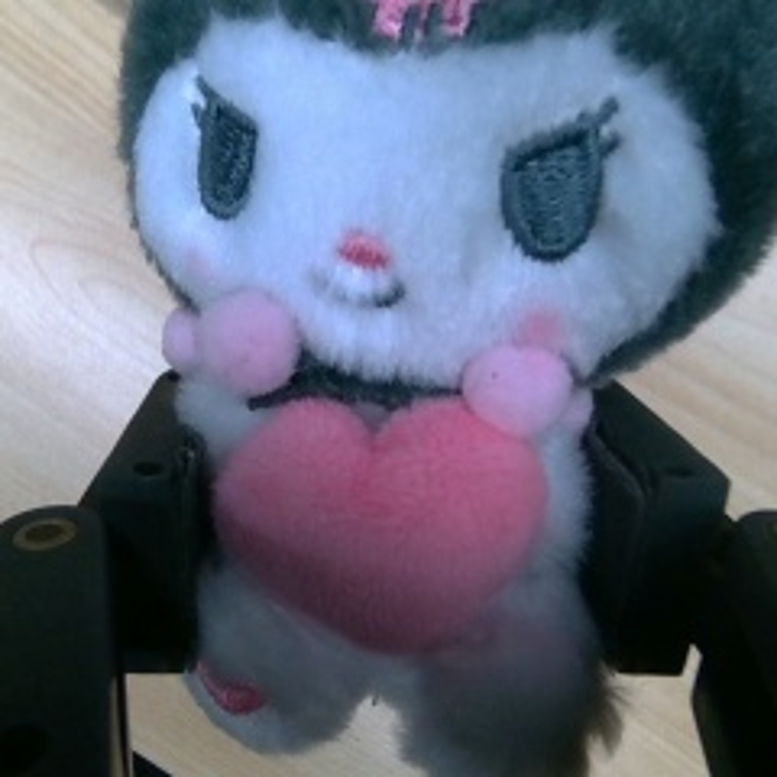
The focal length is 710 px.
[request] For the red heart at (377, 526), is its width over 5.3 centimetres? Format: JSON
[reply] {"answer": false}
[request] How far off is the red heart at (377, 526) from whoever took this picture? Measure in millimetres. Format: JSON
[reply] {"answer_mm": 71}
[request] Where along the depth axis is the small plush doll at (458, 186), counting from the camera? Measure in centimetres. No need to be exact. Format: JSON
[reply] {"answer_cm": 7}
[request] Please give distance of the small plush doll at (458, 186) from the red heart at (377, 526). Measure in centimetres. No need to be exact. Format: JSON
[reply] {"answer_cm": 3}
